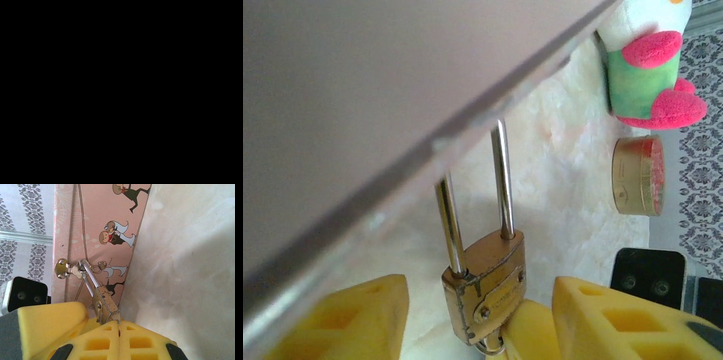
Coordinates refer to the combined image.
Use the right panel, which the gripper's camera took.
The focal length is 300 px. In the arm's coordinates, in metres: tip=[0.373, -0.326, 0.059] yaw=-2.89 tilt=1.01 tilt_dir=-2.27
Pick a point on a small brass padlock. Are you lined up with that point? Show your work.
Small brass padlock: pixel (487, 285)
Where the gripper would land if lowered straight down: (480, 290)
Offset right in the picture ≈ 0.002 m
Offset up in the picture ≈ 0.001 m
Picture right, in the arm's axes = (cos(yaw), sin(yaw)) = (cos(-2.89), sin(-2.89)) = (-0.969, -0.249)
Picture up, in the arm's axes = (-sin(yaw), cos(yaw)) = (0.249, -0.969)
Move = offset right * picture right + offset up * picture up = 0.002 * (-0.969, -0.249) + 0.001 * (0.249, -0.969) = (-0.002, -0.001) m
New position = tip + move = (0.373, -0.326) + (-0.002, -0.001) = (0.371, -0.327) m
Length of the move = sqrt((-0.002)^2 + (-0.001)^2) = 0.002 m
Lined up (within 0.02 m)? 0.002 < 0.02, so yes
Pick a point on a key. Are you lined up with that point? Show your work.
Key: pixel (490, 347)
Where the gripper would land if lowered straight down: (480, 290)
Offset right in the picture ≈ 0.015 m
Offset up in the picture ≈ -0.026 m
Picture right, in the arm's axes = (cos(yaw), sin(yaw)) = (cos(-2.89), sin(-2.89)) = (-0.969, -0.249)
Picture up, in the arm's axes = (-sin(yaw), cos(yaw)) = (0.249, -0.969)
Move = offset right * picture right + offset up * picture up = 0.015 * (-0.969, -0.249) + (-0.026) * (0.249, -0.969) = (-0.021, 0.021) m
New position = tip + move = (0.373, -0.326) + (-0.021, 0.021) = (0.352, -0.305) m
Length of the move = sqrt((-0.021)^2 + 0.021^2) = 0.030 m
Lined up (within 0.02 m)? 0.030 >= 0.02, so no
